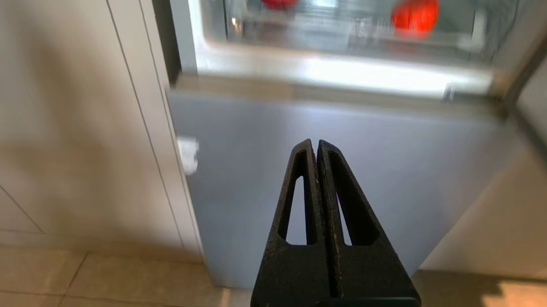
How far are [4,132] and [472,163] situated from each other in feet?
3.259

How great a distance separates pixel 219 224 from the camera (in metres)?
0.776

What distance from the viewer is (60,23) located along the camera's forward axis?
0.538 metres

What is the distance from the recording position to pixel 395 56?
521 mm

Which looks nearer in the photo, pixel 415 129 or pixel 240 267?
pixel 415 129

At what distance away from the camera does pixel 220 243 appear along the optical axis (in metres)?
0.843

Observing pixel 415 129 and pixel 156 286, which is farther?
pixel 156 286

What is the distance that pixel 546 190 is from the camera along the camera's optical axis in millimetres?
688

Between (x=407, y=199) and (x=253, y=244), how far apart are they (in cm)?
40.8

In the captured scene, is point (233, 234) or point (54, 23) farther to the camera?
point (233, 234)

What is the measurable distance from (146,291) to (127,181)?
1.507 feet

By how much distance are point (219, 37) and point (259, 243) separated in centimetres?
52.1

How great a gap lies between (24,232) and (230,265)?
0.708m

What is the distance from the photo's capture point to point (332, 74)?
1.774 feet

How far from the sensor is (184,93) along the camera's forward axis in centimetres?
51.5

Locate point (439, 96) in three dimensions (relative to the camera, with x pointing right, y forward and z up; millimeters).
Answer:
(291, 545, 101)

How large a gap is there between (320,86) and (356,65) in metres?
0.070

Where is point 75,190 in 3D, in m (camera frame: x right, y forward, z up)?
(-0.534, 0.874, -0.100)

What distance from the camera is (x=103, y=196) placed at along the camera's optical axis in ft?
2.892

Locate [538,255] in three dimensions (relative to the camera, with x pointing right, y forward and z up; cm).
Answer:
(81.2, 92.3, -31.5)

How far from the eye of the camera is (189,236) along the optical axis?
99.4 centimetres
